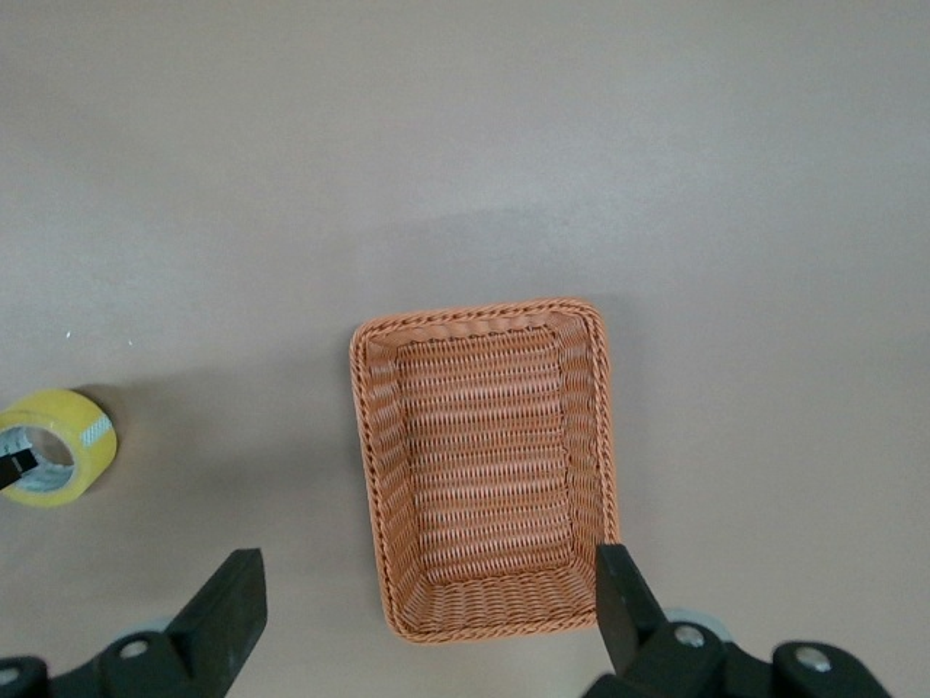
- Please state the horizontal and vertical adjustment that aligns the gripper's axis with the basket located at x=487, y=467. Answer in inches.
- Move 1.4 inches to the right and 4.5 inches down.
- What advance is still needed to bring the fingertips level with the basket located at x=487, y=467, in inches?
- Something like 16.9 inches.
